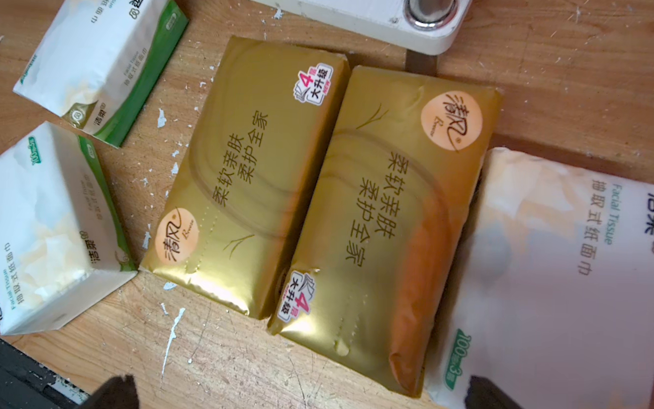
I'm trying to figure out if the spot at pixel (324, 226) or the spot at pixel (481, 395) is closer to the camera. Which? the spot at pixel (481, 395)
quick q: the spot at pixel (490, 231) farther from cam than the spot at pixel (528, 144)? no
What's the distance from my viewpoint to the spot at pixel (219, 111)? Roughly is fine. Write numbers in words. two hundred nine millimetres
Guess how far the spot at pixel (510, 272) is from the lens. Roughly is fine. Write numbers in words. one hundred seventy-six millimetres
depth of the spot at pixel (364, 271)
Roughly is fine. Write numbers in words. one hundred sixty-eight millimetres
